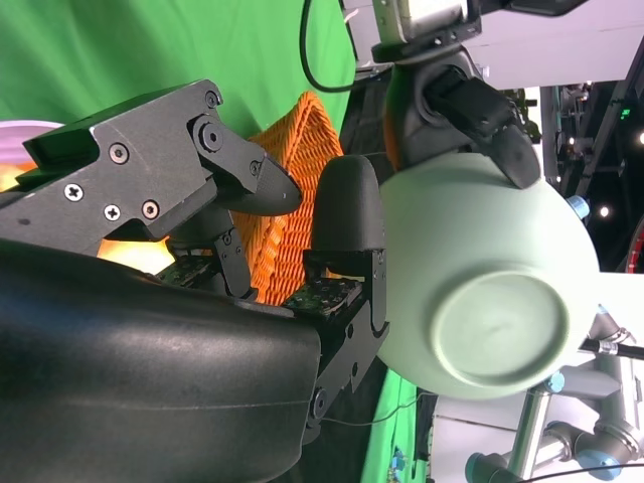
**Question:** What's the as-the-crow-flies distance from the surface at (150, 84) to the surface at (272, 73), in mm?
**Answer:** Best guess: 208 mm.

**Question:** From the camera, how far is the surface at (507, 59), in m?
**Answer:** The camera is 2.50 m from the surface at (507, 59).

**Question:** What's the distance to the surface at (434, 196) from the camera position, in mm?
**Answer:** I'd say 275 mm.

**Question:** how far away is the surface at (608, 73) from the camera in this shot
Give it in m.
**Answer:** Roughly 2.44 m from the viewpoint.

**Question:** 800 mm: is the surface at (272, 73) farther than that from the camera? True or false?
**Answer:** false

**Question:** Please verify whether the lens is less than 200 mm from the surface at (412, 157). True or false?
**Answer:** false

